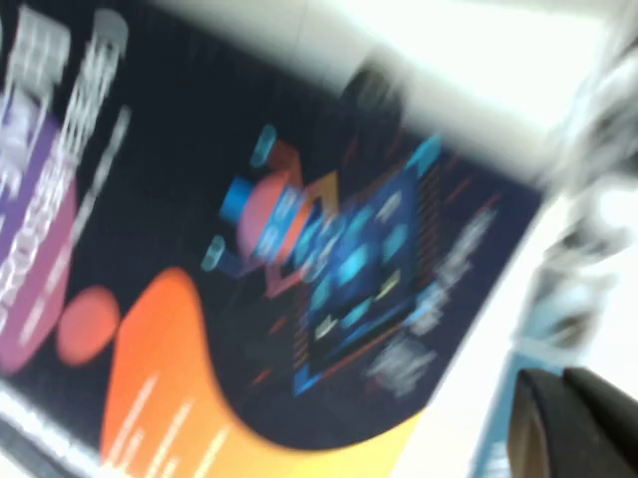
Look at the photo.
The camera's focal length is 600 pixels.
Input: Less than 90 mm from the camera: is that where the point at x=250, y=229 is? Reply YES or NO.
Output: NO
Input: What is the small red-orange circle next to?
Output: It is next to the larger orange curved shape on the dark printed surface.
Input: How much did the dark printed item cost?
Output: Can't tell from the photo.
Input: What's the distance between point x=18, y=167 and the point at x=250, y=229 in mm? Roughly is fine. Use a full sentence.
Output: The real-world distance between point x=18, y=167 and the point at x=250, y=229 is approximately 136 mm.
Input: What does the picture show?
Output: A blurry, tilted close-up of a dark printed item with colourful graphics, including orange and purple shapes and a robot-like illustration, on a pale surface.
